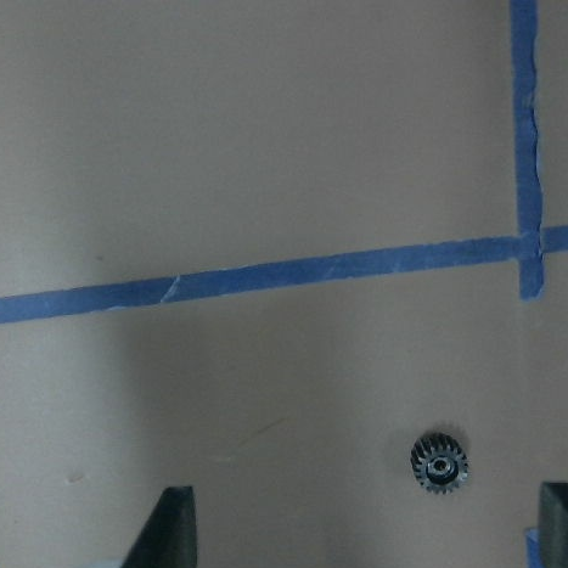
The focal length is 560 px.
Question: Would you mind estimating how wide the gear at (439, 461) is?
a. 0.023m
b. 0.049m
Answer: a

